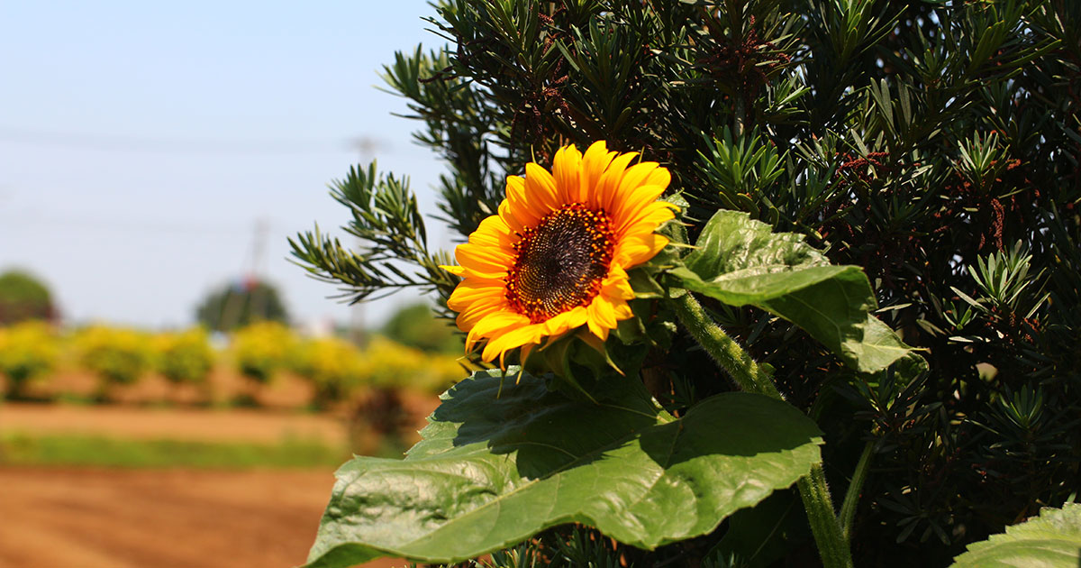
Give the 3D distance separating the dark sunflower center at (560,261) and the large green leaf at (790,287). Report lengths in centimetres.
Approximately 13.1 cm

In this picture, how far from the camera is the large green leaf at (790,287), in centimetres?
Approximately 57.3 cm

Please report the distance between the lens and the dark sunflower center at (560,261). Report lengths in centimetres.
Approximately 64.0 cm

